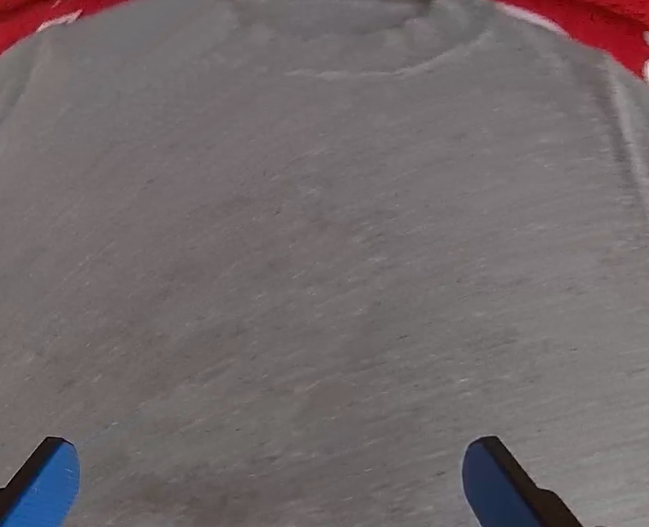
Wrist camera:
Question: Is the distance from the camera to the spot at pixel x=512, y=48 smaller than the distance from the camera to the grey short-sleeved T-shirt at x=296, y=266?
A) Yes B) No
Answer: B

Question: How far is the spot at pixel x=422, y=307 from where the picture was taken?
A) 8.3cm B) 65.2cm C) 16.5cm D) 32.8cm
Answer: C

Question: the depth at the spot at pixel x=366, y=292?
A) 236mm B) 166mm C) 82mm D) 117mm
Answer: B

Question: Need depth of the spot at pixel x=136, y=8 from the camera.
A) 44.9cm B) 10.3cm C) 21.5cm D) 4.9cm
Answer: C

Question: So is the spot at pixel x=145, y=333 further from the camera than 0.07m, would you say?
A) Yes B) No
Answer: A

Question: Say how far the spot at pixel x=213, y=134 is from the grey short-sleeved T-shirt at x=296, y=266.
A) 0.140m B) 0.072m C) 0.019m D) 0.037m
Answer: B

